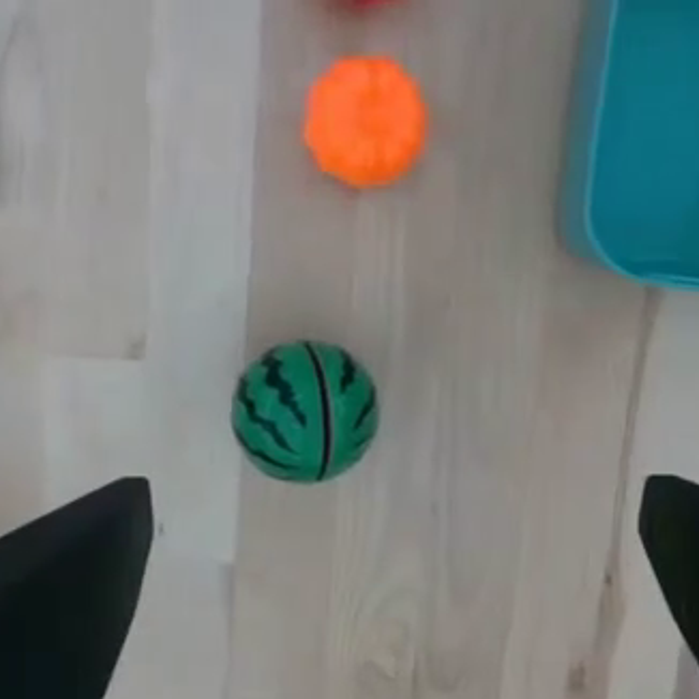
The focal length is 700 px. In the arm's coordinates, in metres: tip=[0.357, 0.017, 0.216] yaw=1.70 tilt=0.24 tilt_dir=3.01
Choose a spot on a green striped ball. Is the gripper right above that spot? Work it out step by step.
Green striped ball: pixel (307, 408)
Spot straight below the gripper: (341, 390)
Offset right in the image ≈ -0.014 m
Offset up in the image ≈ -0.006 m
Image right, in the arm's axes = (cos(yaw), sin(yaw)) = (cos(1.70), sin(1.70)) = (-0.129, 0.992)
Image up, in the arm's axes = (-sin(yaw), cos(yaw)) = (-0.992, -0.129)
Move = offset right × image right + offset up × image up = -0.014 × (-0.129, 0.992) + (-0.006) × (-0.992, -0.129) = (0.008, -0.013) m
New position = tip + move = (0.357, 0.017) + (0.008, -0.013) = (0.365, 0.004) m
Distance to move = √(0.008² + (-0.013)²) = 0.015 m
Lined up (within 0.02 m)? 0.015 < 0.02, so yes
